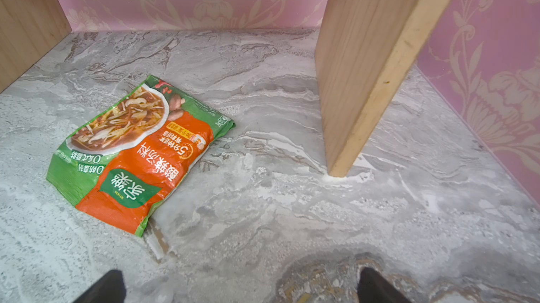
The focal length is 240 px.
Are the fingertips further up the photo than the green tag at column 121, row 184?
No.
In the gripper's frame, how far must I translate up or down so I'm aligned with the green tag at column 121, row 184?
Go 2.5cm down.
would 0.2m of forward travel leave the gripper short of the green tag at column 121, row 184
No.
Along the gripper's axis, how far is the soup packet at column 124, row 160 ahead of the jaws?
Still 11.7cm.
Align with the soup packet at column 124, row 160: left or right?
Left!
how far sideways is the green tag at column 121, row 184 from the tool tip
Approximately 9.2cm to the left.
